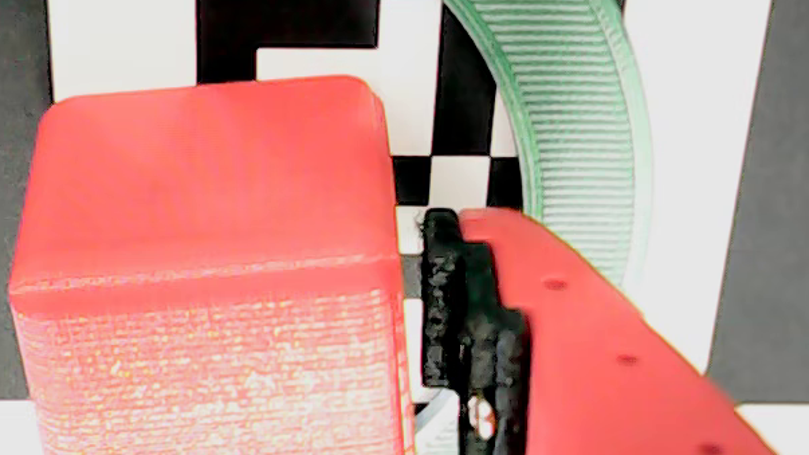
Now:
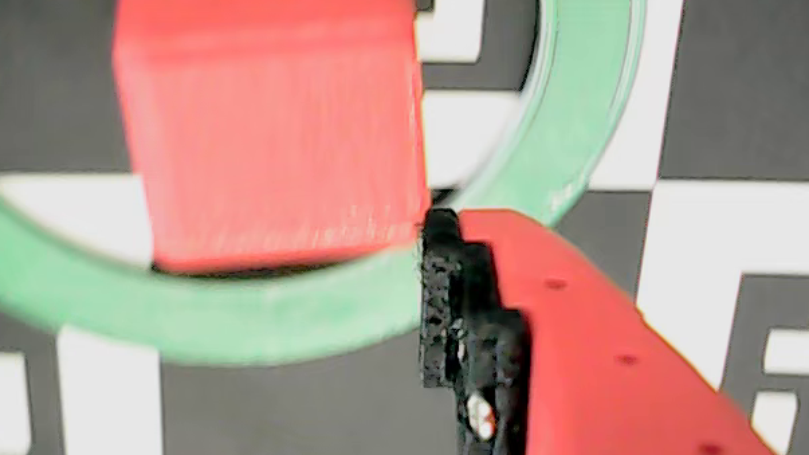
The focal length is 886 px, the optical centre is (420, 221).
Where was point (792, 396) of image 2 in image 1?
out of view
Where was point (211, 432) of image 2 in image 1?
out of view
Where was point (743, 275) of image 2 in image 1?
out of view
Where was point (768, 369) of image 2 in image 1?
out of view
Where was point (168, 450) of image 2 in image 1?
out of view
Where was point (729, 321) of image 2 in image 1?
out of view
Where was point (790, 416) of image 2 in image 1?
out of view
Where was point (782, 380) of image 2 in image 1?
out of view
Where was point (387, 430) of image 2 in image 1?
out of view
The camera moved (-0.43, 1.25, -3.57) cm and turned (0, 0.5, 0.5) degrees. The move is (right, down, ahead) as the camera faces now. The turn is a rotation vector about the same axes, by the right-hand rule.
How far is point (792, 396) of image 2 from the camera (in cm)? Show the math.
In image 1: out of view, so can't triangulate
Depth: about 10.1 cm
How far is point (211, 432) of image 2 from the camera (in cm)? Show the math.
In image 1: out of view, so can't triangulate
Depth: about 9.7 cm
